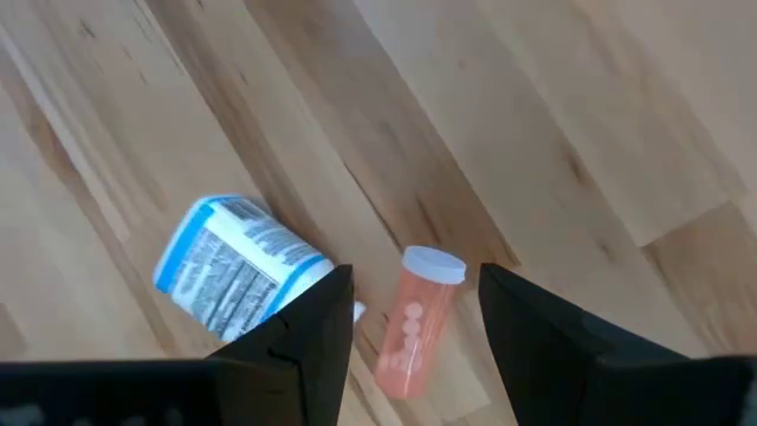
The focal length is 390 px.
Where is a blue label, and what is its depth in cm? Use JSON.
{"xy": [237, 266], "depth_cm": 15.4}
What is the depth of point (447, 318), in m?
0.180
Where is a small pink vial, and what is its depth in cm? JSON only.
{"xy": [413, 320], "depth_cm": 16.9}
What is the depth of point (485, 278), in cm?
10.2
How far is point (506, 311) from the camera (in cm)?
8.7
